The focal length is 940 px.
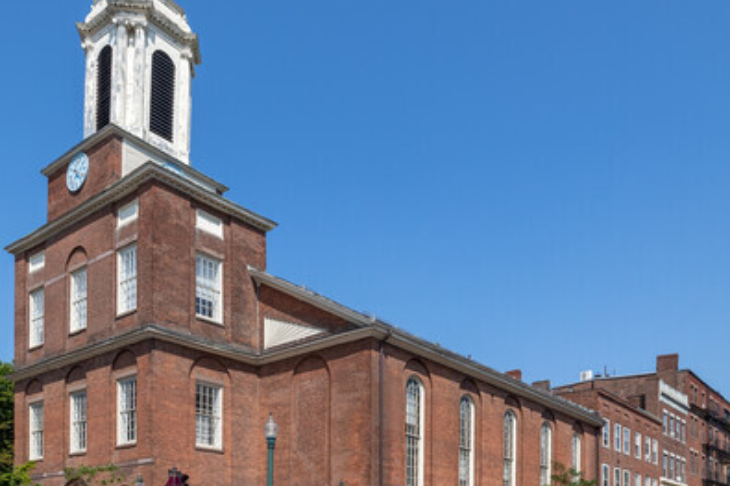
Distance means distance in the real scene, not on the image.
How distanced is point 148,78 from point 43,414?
51.2 feet

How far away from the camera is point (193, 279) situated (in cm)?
3749

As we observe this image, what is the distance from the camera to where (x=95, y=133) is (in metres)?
40.5

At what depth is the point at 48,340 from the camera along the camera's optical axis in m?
40.9

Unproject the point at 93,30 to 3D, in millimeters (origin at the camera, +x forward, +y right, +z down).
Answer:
(43139, -12568, -9819)

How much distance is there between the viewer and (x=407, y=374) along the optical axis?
37315 mm

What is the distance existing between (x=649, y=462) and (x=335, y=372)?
3874cm

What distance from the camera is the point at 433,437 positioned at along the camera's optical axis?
3847 cm

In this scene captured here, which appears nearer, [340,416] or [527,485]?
[340,416]

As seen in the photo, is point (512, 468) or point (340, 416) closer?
point (340, 416)

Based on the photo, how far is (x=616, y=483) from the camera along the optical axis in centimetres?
5977

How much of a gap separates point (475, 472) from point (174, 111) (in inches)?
836

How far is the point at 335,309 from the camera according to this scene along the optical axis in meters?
36.8

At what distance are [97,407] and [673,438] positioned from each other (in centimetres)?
5115

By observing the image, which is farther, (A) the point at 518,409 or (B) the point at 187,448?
(A) the point at 518,409

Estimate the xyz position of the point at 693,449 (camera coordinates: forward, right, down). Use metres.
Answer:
(78.63, 27.22, 17.19)

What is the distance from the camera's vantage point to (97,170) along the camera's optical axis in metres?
40.2

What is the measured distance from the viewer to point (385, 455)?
34.7 m

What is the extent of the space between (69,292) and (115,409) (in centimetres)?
677

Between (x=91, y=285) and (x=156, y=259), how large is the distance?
4840mm

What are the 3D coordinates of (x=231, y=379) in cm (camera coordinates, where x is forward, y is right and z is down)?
(3811, -547, 561)
